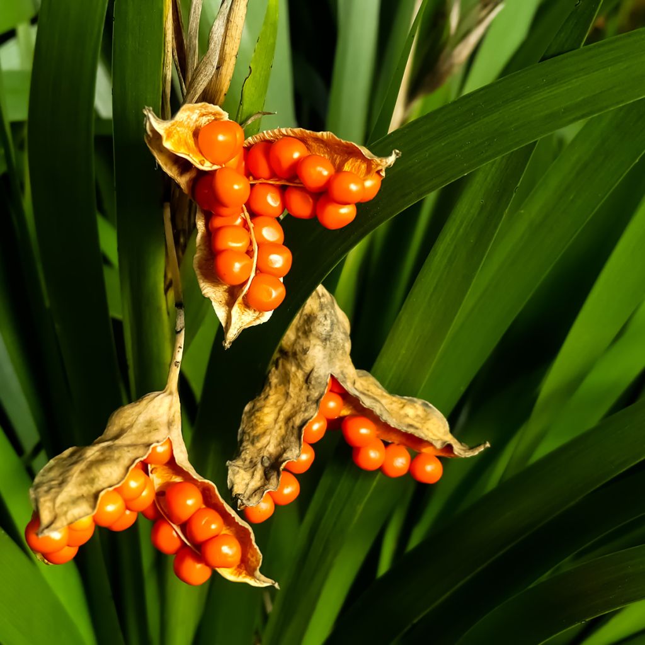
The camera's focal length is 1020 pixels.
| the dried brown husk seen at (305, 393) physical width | 3.7 cm |
